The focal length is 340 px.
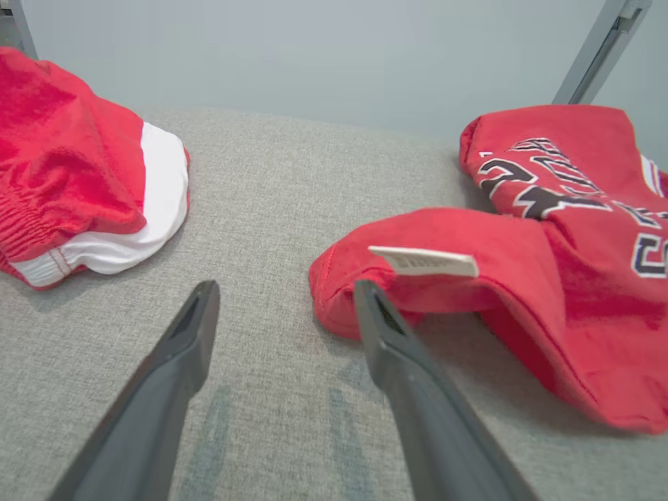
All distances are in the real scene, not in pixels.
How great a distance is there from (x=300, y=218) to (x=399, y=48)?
0.475m

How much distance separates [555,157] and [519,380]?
17.9cm

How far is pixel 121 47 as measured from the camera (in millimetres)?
561

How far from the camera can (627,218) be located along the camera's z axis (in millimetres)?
182

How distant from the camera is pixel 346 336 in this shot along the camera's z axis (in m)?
0.158

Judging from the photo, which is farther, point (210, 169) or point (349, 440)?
point (210, 169)

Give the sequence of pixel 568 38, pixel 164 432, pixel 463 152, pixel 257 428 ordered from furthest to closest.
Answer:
1. pixel 568 38
2. pixel 463 152
3. pixel 257 428
4. pixel 164 432

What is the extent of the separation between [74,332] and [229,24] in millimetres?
576

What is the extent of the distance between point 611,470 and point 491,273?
0.328 ft

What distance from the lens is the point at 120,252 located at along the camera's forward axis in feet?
0.504

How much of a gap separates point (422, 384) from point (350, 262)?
0.080 metres

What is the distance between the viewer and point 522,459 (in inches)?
5.40

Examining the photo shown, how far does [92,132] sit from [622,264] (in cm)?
25.0

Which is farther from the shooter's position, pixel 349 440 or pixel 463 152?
pixel 463 152

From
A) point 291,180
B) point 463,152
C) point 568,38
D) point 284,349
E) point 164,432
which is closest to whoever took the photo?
point 164,432

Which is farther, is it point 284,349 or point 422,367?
point 284,349

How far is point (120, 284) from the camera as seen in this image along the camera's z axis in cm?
16.2

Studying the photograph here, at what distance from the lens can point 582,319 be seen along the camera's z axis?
17.1 centimetres

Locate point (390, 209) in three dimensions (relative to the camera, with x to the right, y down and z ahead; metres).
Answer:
(0.038, -0.028, 0.241)

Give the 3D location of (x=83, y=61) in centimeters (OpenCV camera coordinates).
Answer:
(-46.7, -35.5, 57.6)

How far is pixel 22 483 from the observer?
101 mm

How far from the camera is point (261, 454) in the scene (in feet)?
0.402

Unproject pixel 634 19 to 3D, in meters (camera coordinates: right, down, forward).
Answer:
(0.451, -0.347, 0.526)
